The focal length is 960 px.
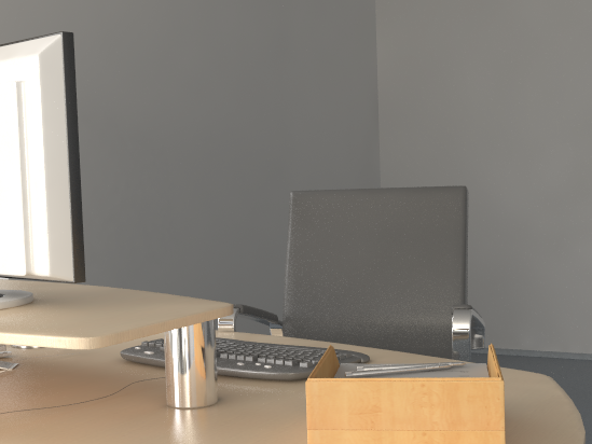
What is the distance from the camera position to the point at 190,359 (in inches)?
57.5

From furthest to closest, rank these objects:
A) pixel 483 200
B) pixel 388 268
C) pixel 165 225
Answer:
pixel 483 200
pixel 165 225
pixel 388 268

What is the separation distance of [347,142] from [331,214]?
10.0 feet

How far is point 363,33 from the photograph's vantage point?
5.80 metres

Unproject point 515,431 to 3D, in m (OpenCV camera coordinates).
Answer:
(0.29, 0.28, 1.27)

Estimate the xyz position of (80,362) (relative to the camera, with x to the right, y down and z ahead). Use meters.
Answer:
(-0.42, 0.28, 1.88)

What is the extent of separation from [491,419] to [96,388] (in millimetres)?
800

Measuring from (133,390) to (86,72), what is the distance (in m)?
2.30

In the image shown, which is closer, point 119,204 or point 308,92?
point 119,204

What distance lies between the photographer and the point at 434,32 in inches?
227

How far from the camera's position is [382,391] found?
1087mm

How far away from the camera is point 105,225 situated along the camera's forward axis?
3.76 meters

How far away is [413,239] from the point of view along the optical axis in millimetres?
2501

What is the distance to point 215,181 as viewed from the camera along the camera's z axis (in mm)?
4414

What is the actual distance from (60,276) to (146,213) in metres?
2.56

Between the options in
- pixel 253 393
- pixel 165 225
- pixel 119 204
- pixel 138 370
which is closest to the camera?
pixel 253 393

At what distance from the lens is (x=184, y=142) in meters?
4.22

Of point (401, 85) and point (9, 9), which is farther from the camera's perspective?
point (401, 85)

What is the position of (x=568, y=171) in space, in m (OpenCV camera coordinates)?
(1.55, -0.28, 5.41)

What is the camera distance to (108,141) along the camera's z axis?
3779 millimetres

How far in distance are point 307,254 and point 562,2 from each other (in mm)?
3437

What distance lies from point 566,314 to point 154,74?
282cm

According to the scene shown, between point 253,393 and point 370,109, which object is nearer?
point 253,393
